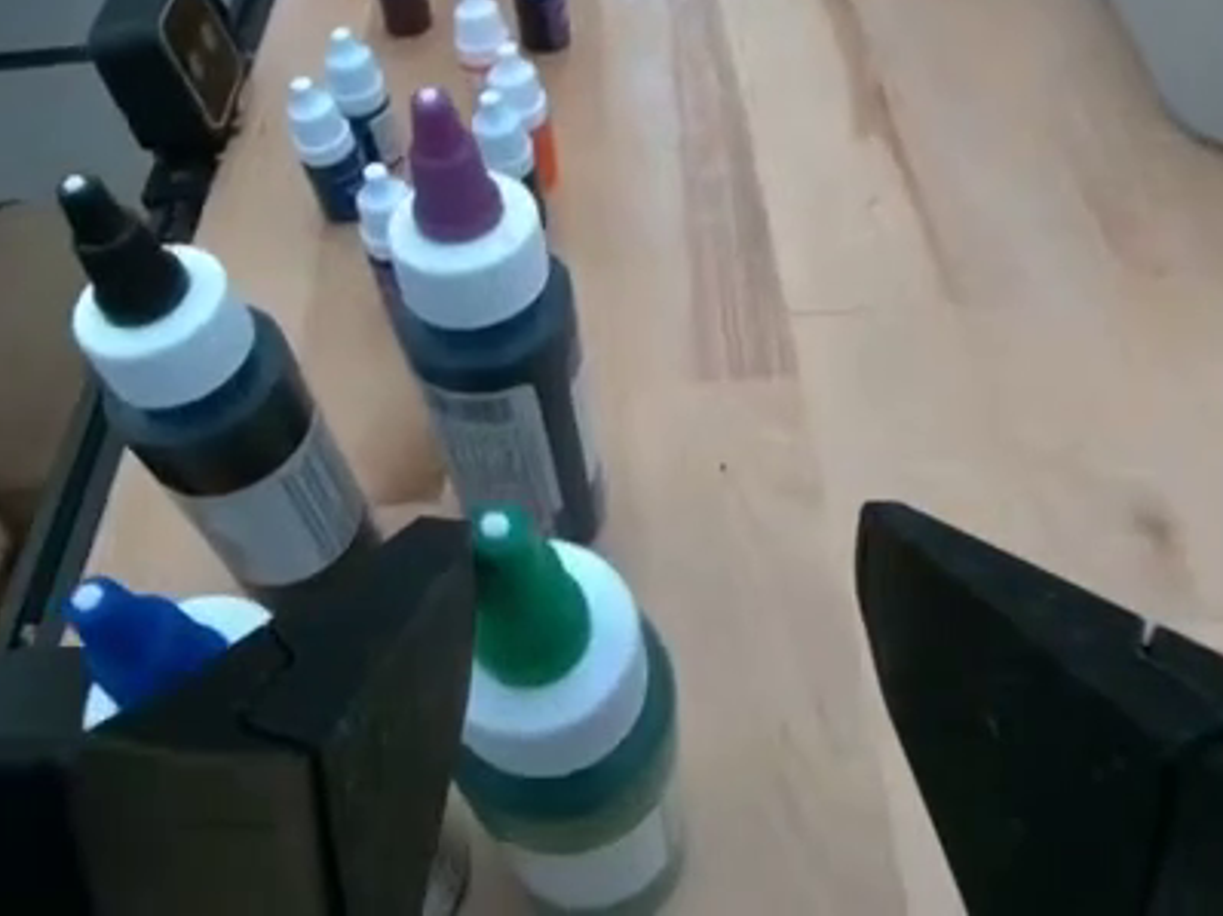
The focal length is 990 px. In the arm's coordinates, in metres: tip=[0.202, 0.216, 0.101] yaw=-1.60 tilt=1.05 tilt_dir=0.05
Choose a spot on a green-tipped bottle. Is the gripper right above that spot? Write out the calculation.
Green-tipped bottle: pixel (556, 715)
Where the gripper would land: (708, 822)
Error right in the picture ≈ -0.016 m
Error up in the picture ≈ -0.011 m (as if seen from straight overhead; perspective puts the point's pixel above the landing spot)
Picture right, in the arm's axes = (cos(yaw), sin(yaw)) = (cos(-1.60), sin(-1.60)) = (-0.029, -1.000)
Picture up, in the arm's axes = (-sin(yaw), cos(yaw)) = (1.000, -0.029)
Move = error right × picture right + error up × picture up = -0.016 × (-0.029, -1.000) + (-0.011) × (1.000, -0.029) = (-0.011, 0.016) m
Target = tip + move = (0.202, 0.216) + (-0.011, 0.016) = (0.191, 0.232) m
Length of the move = √((-0.011)² + 0.016²) = 0.019 m
Lined up (within 0.02 m)? 0.019 < 0.02, so yes
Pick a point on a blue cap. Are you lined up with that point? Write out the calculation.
Blue cap: pixel (157, 638)
Where the gripper would land: (708, 822)
Error right in the picture ≈ -0.057 m
Error up in the picture ≈ -0.009 m (as if seen from straight overhead; perspective puts the point's pixel above the landing spot)
Picture right, in the arm's axes = (cos(yaw), sin(yaw)) = (cos(-1.60), sin(-1.60)) = (-0.029, -1.000)
Picture up, in the arm's axes = (-sin(yaw), cos(yaw)) = (1.000, -0.029)
Move = error right × picture right + error up × picture up = -0.057 × (-0.029, -1.000) + (-0.009) × (1.000, -0.029) = (-0.007, 0.057) m
Target = tip + move = (0.202, 0.216) + (-0.007, 0.057) = (0.195, 0.273) m
Length of the move = √((-0.007)² + 0.057²) = 0.057 m
Lined up (within 0.02 m)? 0.057 ≥ 0.02, so no
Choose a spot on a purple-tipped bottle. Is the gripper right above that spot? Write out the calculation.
Purple-tipped bottle: pixel (495, 366)
Where the gripper would land: (708, 822)
Error right in the picture ≈ -0.031 m
Error up in the picture ≈ 0.059 m
Picture right, in the arm's axes = (cos(yaw), sin(yaw)) = (cos(-1.60), sin(-1.60)) = (-0.029, -1.000)
Picture up, in the arm's axes = (-sin(yaw), cos(yaw)) = (1.000, -0.029)
Move = error right × picture right + error up × picture up = -0.031 × (-0.029, -1.000) + 0.059 × (1.000, -0.029) = (0.060, 0.029) m
Target = tip + move = (0.202, 0.216) + (0.060, 0.029) = (0.262, 0.245) m
Length of the move = √(0.060² + 0.029²) = 0.067 m
Lined up (within 0.02 m)? 0.067 ≥ 0.02, so no
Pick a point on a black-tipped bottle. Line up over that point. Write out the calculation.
Black-tipped bottle: pixel (219, 412)
Where the gripper would land: (708, 822)
Error right in the picture ≈ -0.080 m
Error up in the picture ≈ 0.052 m
Picture right, in the arm's axes = (cos(yaw), sin(yaw)) = (cos(-1.60), sin(-1.60)) = (-0.029, -1.000)
Picture up, in the arm's axes = (-sin(yaw), cos(yaw)) = (1.000, -0.029)
Move = error right × picture right + error up × picture up = -0.080 × (-0.029, -1.000) + 0.052 × (1.000, -0.029) = (0.054, 0.078) m
Target = tip + move = (0.202, 0.216) + (0.054, 0.078) = (0.256, 0.294) m
Length of the move = √(0.054² + 0.078²) = 0.095 m
Already lined up (within 0.02 m)? 0.095 ≥ 0.02, so no
